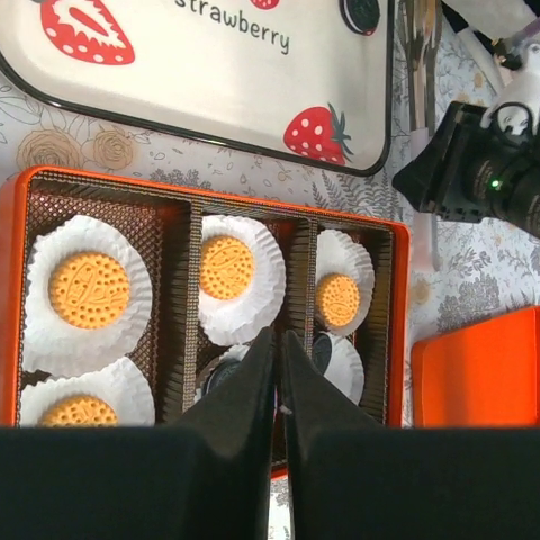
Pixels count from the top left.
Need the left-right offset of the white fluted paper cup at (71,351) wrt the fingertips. 0.132 meters to the left
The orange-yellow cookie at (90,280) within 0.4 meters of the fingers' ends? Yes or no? Yes
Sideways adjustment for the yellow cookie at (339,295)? 0.049 meters to the right
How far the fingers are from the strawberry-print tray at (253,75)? 0.304 meters
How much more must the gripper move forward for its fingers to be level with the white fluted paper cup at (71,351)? 0.074 meters
